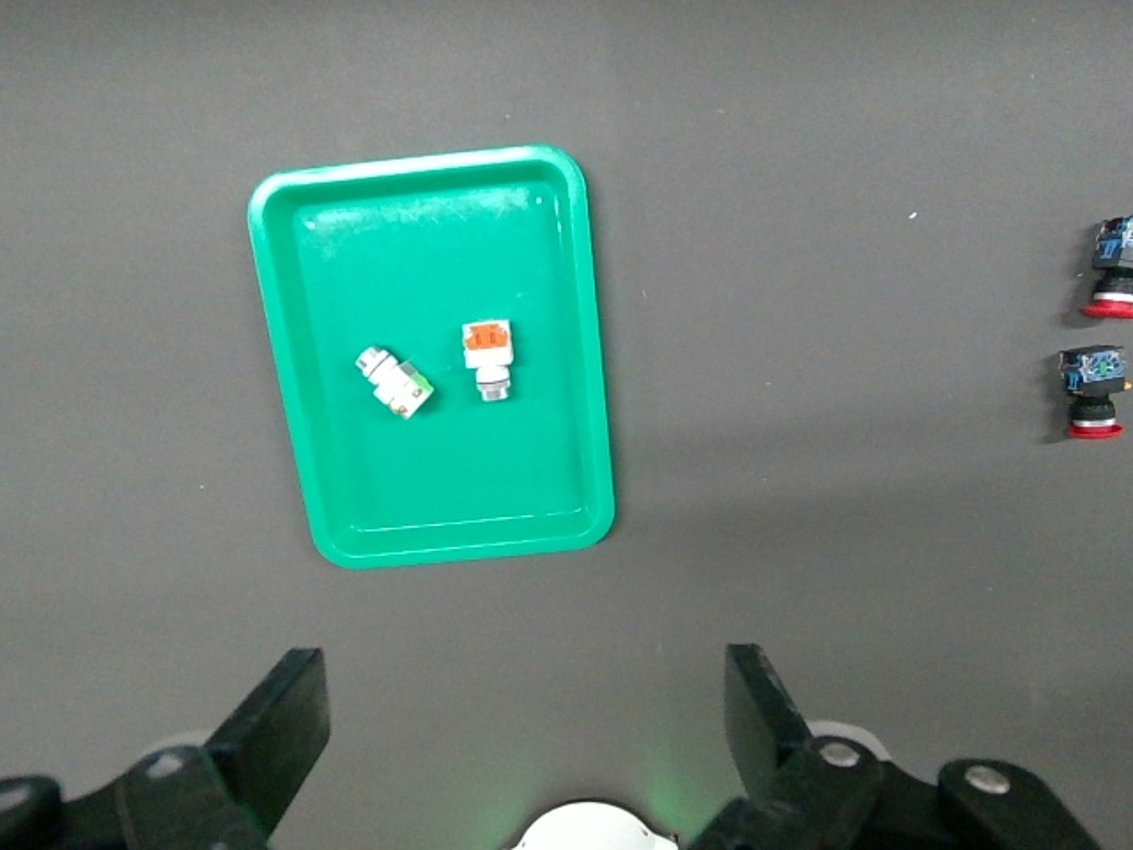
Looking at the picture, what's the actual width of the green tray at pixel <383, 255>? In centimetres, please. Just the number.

26.4

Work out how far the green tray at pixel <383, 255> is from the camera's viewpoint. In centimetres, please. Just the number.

56.2

